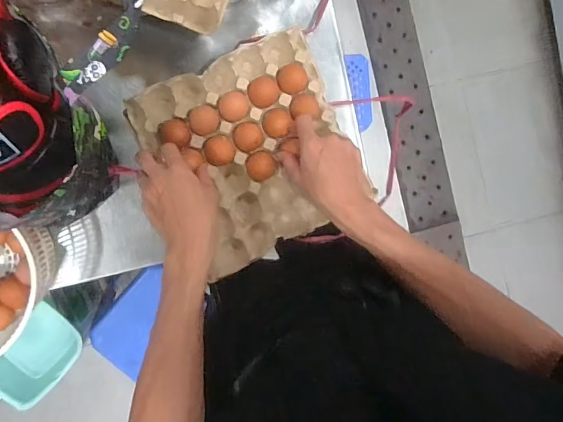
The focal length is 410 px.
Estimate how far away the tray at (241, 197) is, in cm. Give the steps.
Edge pixels: (191, 74), (272, 256)
Real size ≈ 30.3 cm
Size in the image = √((272 − 191)² + (256 − 74)²) = 199 px
Depth = focal length × real size ÷ size in the image = 410 × 30.3 ÷ 199 = 62.4 cm
